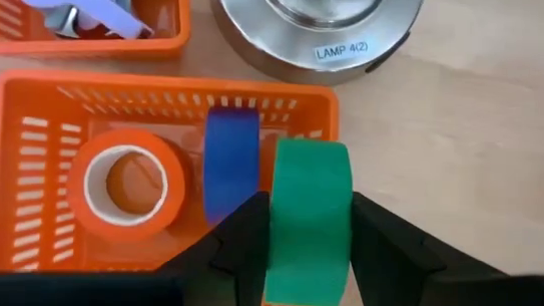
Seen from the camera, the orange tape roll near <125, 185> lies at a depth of 0.198 m.
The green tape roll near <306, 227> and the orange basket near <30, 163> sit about 0.140 m from each other.
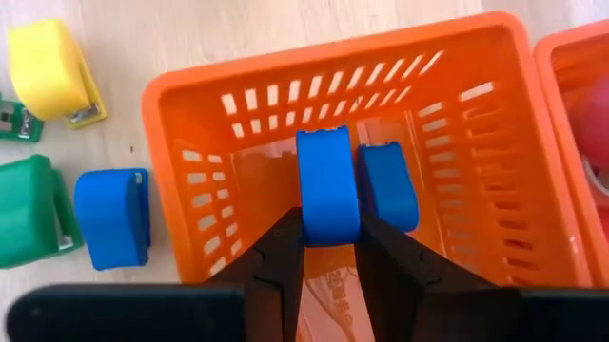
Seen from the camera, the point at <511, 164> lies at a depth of 0.104 m.
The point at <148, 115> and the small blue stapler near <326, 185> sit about 0.052 m from each other.
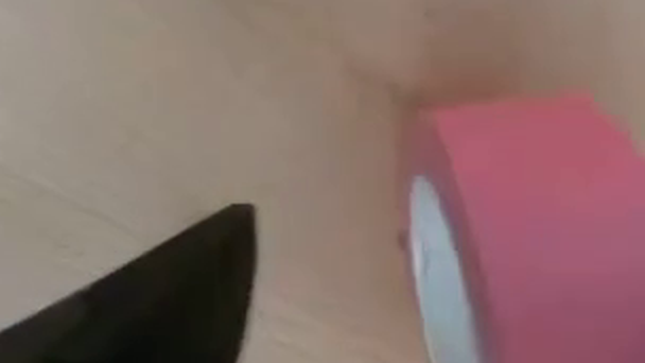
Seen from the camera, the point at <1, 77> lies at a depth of 0.116 m.
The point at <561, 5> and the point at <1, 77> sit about 0.097 m from each other.
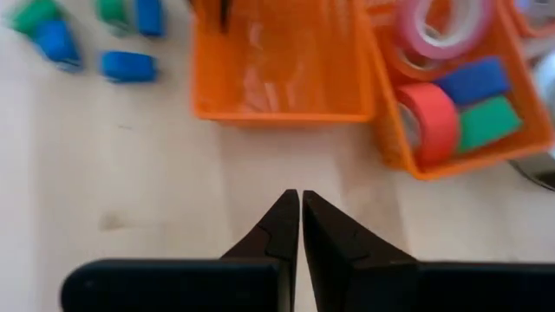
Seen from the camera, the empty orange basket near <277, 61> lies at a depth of 0.247 m.
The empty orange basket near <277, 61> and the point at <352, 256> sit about 0.215 m from each other.
